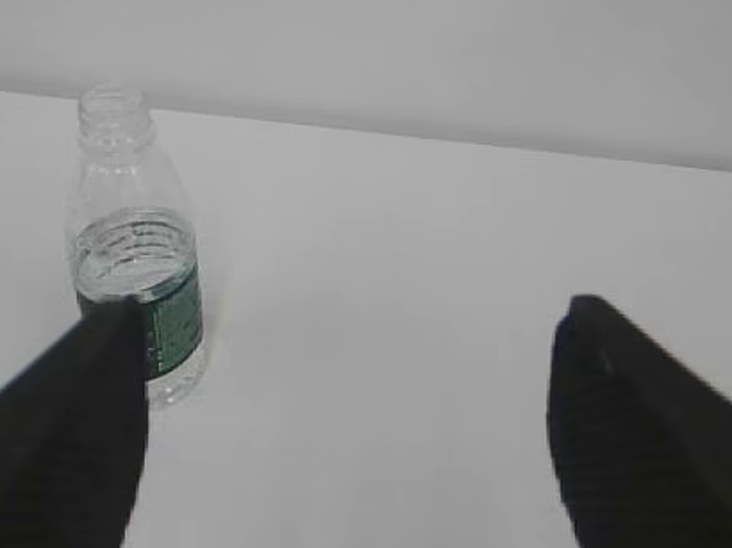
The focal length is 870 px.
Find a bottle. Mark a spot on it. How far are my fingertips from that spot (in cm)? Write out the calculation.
Where the fingertips would meet: pixel (343, 328), depth ≈ 12.1 cm
Bottle: pixel (131, 243), depth ≈ 40.3 cm
Ahead = object depth - fingertip depth = 40.3 - 12.1 = 28.2 cm
Right of the fingertips ≈ -10.0 cm
Down from the fingertips ≈ 2.0 cm
Straight-line distance = √(ahead² + right² + down²) = √(28.2² + (-10.0)² + 2.0²) = 30.0 cm
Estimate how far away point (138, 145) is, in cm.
38.3
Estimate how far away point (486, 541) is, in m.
0.400
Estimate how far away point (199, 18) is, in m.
0.645
